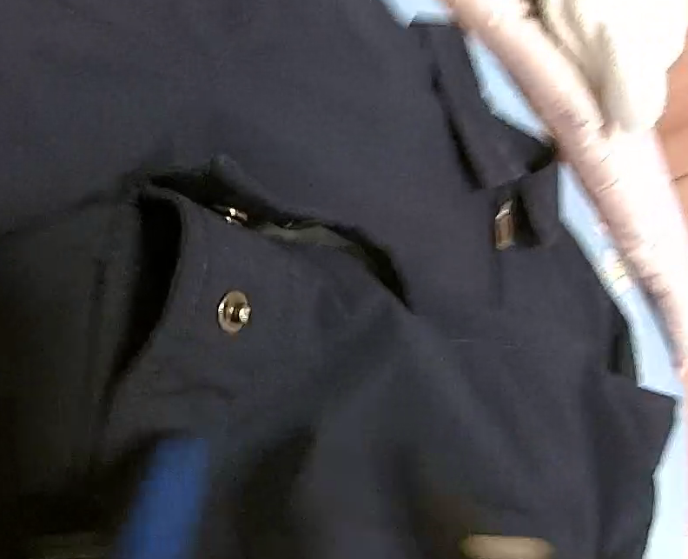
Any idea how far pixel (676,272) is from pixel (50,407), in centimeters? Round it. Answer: 78 centimeters
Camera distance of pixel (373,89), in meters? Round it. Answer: 0.24 meters
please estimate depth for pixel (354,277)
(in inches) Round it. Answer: 8 inches
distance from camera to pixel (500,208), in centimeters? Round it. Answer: 33 centimeters
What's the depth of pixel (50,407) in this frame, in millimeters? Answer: 105 millimeters
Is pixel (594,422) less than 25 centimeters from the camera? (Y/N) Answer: N
